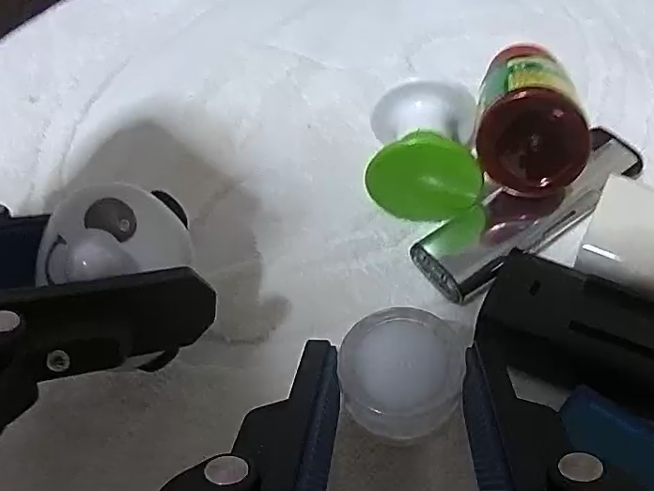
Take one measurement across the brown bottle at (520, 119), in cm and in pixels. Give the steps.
Actual size ≈ 3.0 cm
Edge pixels: (477, 115), (589, 127)
Apparent size = √((589 − 477)² + (127 − 115)²) = 113 px
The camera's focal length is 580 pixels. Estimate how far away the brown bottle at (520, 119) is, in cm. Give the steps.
Distance from the camera = focal length × actual size / apparent size = 580 × 3.0 / 113 = 15.4 cm
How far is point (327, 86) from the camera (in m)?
0.216
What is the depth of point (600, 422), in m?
0.113
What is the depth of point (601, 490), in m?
0.071
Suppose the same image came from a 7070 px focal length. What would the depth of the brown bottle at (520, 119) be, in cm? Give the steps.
Distance from the camera = focal length × actual size / apparent size = 7070 × 3.0 / 113 = 187.7 cm
